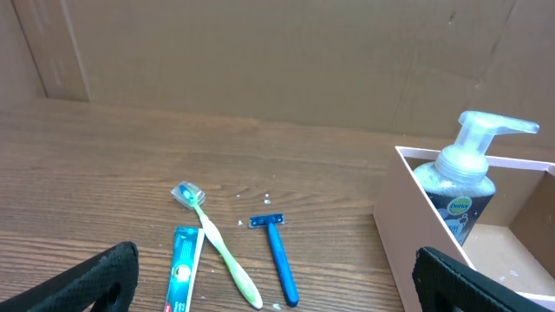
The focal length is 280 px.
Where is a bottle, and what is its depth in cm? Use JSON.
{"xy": [457, 185], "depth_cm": 26.8}
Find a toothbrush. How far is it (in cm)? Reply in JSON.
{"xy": [186, 195], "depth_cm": 34.7}
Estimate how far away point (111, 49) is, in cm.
55.7
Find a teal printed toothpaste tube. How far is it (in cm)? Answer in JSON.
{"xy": [189, 235], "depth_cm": 30.3}
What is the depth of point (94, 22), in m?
0.530
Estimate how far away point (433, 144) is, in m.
0.588
